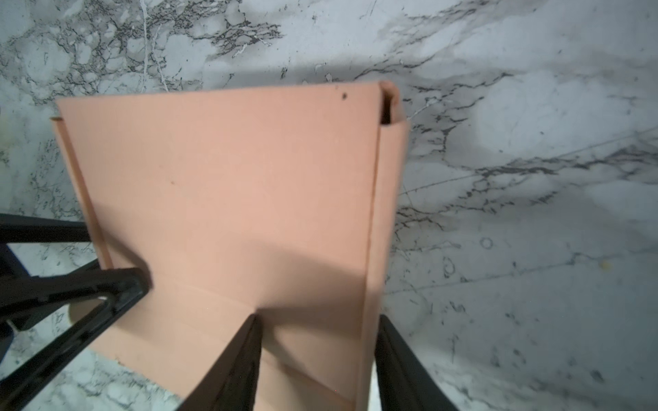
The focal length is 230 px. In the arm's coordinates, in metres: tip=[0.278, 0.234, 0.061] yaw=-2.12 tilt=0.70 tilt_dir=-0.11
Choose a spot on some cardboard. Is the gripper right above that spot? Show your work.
Cardboard: at (236, 190)
Where the gripper would land: (321, 330)
Gap right in the image ≈ -0.022 m
Gap up in the image ≈ 0.050 m
Image right, in the arm's axes = (cos(yaw), sin(yaw)) = (cos(-2.12), sin(-2.12)) = (-0.522, -0.853)
Image up, in the arm's axes = (-sin(yaw), cos(yaw)) = (0.853, -0.522)
Move = gap right × image right + gap up × image up = -0.022 × (-0.522, -0.853) + 0.050 × (0.853, -0.522) = (0.054, -0.007) m
Target = tip + move = (0.278, 0.234) + (0.054, -0.007) = (0.332, 0.227) m
Distance to move = √(0.054² + (-0.007)²) = 0.054 m
Lined up (within 0.02 m)? 0.054 ≥ 0.02, so no
